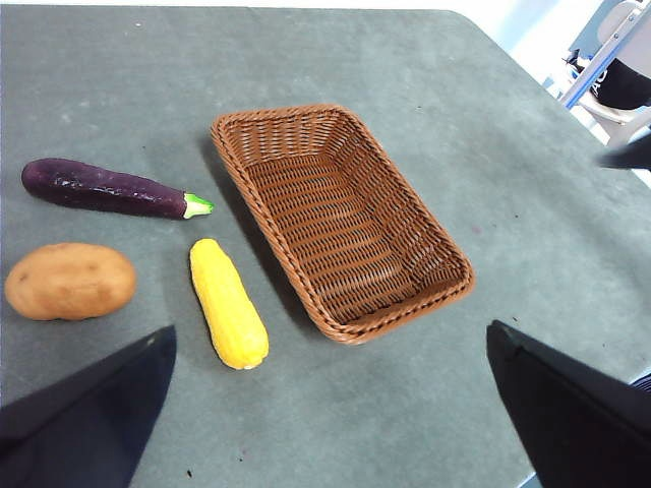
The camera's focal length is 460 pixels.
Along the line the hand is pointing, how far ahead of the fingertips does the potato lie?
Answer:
Around 209 mm.
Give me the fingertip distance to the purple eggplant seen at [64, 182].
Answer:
Around 396 mm.
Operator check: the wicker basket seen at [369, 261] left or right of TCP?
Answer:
Right.
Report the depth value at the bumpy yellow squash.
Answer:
Around 387 mm.
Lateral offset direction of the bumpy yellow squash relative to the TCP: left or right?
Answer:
Left.
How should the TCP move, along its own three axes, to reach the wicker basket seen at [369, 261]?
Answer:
41 mm right / 128 mm down / 365 mm forward.
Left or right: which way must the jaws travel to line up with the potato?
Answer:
Left.
